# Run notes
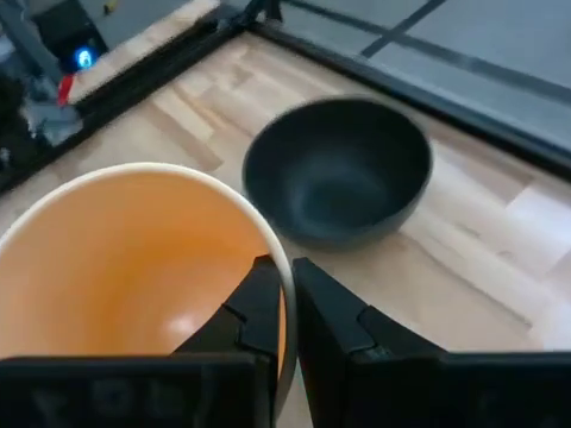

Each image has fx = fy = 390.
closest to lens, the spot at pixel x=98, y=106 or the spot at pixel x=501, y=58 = the spot at pixel x=98, y=106
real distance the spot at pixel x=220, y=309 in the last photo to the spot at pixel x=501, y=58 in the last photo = 203.6 centimeters
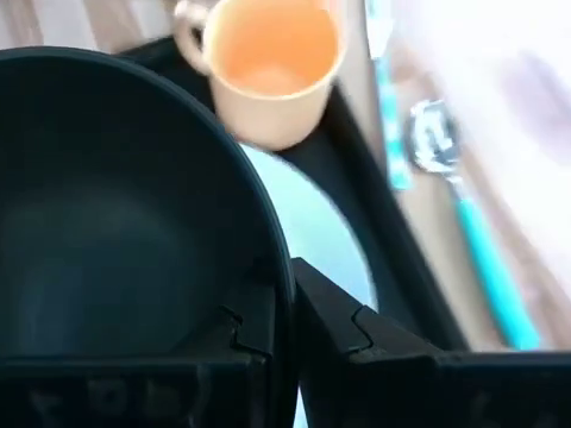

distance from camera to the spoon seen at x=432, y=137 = 31.4 centimeters
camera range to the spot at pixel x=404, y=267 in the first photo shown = 32.9 centimeters
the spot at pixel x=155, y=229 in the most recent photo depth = 13.4 centimeters
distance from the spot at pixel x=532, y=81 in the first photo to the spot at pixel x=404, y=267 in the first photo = 168.4 centimeters
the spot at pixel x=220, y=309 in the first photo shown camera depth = 7.2 centimeters
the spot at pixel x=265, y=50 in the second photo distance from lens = 28.1 centimeters
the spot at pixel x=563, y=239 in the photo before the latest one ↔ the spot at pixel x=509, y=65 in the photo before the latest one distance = 169.9 centimeters
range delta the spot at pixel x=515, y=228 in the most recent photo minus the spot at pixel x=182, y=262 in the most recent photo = 17.3 centimeters
